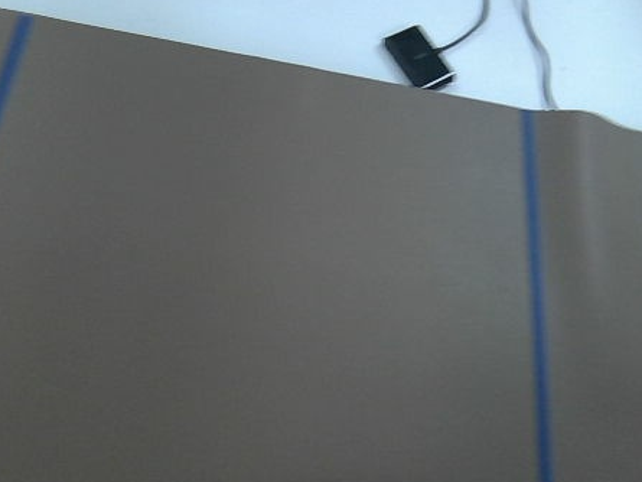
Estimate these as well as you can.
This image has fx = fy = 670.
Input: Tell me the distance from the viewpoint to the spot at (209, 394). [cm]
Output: about 41.5 cm
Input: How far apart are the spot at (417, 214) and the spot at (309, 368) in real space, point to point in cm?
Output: about 13.6 cm
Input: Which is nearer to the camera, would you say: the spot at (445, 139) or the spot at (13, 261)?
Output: the spot at (13, 261)
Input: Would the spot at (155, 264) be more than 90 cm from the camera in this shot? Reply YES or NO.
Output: NO
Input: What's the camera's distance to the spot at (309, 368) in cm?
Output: about 43.3 cm
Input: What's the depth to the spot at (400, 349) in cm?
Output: about 44.9 cm
